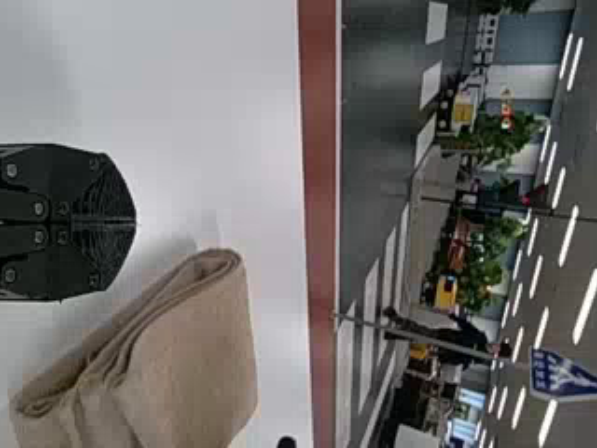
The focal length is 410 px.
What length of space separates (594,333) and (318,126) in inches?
207.11

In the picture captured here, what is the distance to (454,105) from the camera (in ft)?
26.99

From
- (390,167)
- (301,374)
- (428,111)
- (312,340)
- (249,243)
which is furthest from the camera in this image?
(428,111)

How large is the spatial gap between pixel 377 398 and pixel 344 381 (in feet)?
8.12

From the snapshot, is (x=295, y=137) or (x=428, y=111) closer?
(x=295, y=137)

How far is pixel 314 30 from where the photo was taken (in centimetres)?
256.0

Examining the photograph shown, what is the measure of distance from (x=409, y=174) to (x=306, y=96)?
390.6cm

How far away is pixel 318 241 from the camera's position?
3208 mm

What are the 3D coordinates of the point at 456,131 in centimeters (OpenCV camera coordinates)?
(320.1, -189.2, 848.6)

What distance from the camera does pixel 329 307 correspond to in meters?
3.68

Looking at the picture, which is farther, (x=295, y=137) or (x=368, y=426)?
(x=368, y=426)

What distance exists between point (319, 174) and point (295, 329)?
2467 millimetres

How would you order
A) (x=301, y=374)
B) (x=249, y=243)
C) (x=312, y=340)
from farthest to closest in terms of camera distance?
1. (x=312, y=340)
2. (x=301, y=374)
3. (x=249, y=243)

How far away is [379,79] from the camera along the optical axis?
3.98 meters

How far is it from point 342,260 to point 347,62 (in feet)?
5.59

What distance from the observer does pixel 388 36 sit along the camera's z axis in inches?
158.06

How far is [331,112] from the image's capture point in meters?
3.03

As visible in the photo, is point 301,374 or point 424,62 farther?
point 424,62

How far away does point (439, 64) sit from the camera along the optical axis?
734.7 centimetres

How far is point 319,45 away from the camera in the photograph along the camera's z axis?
2.68 metres

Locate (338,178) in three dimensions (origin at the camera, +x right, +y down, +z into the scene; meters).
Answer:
(0.320, -0.375, 3.343)

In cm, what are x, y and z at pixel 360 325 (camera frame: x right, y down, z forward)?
(71.2, 117.8, 475.0)

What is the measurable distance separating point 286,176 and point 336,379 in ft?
13.26
